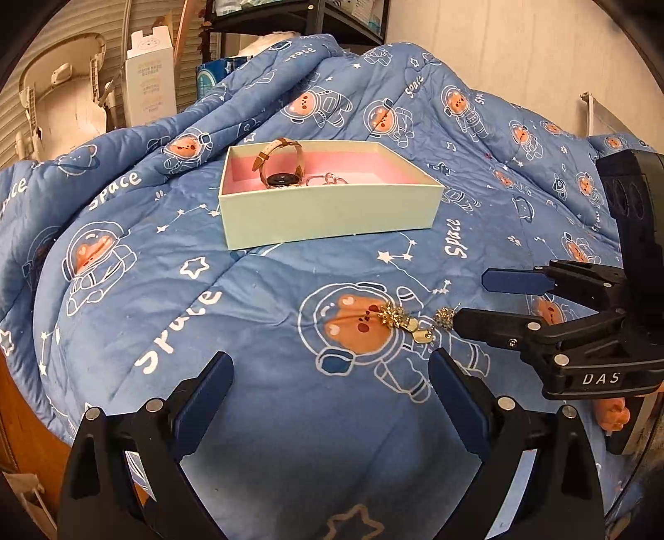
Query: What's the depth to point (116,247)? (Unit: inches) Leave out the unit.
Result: 6.4
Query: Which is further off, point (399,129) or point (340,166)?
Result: point (399,129)
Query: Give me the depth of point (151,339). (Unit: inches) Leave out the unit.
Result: 4.7
